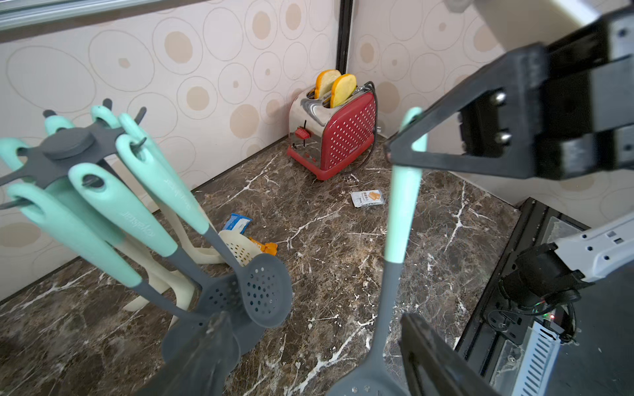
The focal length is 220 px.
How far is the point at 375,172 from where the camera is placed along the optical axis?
2.322 feet

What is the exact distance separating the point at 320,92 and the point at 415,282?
519mm

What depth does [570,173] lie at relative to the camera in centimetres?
11.2

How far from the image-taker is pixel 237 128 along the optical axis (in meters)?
0.713

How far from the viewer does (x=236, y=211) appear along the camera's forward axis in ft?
2.021

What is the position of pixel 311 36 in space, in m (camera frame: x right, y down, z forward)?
(-0.008, -0.491, 0.723)

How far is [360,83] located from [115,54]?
2.375 feet

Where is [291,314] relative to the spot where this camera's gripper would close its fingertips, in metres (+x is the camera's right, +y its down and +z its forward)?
(-0.047, 0.175, 0.361)

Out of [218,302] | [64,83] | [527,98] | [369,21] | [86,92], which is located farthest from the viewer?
[369,21]

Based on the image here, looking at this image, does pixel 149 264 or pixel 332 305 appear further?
pixel 332 305

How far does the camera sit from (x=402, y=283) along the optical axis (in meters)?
0.494

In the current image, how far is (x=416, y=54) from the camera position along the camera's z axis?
66.7 cm

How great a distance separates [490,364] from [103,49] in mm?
900

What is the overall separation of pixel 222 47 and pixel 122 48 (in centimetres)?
20.8

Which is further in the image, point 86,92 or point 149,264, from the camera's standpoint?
point 86,92

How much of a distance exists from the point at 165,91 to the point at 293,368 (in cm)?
62.3

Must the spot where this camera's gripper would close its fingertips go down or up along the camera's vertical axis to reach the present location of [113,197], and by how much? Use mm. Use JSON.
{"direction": "up", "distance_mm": 50}

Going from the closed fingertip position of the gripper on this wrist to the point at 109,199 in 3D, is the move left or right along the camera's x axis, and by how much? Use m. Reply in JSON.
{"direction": "left", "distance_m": 0.133}

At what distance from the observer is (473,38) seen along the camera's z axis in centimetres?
55.7

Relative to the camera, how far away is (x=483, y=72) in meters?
0.123

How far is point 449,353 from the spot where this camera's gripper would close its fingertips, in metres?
0.050

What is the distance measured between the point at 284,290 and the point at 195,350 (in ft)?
1.088

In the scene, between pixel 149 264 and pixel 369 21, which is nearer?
pixel 149 264

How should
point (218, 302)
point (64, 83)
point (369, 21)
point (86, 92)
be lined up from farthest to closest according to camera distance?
point (369, 21)
point (86, 92)
point (64, 83)
point (218, 302)

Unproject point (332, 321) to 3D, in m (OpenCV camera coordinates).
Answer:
(0.036, 0.236, 0.448)

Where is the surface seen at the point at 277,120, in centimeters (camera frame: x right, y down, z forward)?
(-13.3, -26.1, 81.1)

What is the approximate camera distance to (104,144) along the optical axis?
15.2 centimetres
